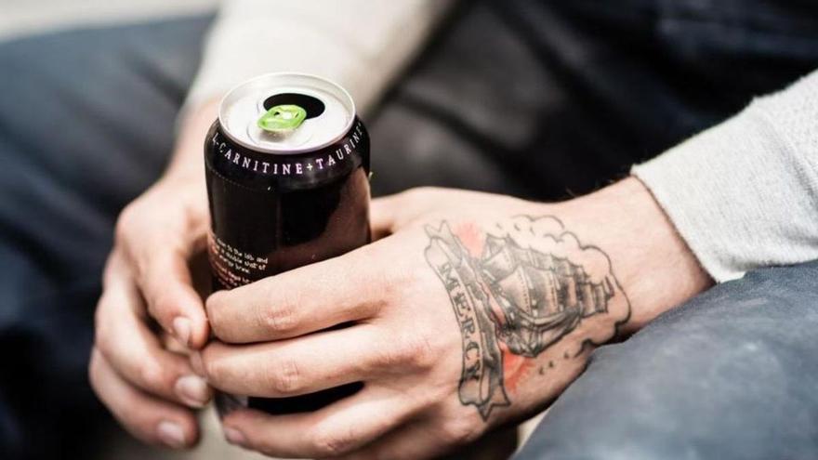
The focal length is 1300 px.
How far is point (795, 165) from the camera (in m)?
0.573
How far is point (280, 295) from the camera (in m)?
0.547
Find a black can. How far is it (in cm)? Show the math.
Pixel: (285, 190)
Edges: (271, 411), (291, 73)
Apparent size = sqrt((291 - 271)^2 + (411 - 73)^2) = 339 px
Real size ≈ 13.8 cm
Depth = focal length * real size / apparent size = 1300 * 13.8 / 339 = 52.9 cm
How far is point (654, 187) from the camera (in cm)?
60.2
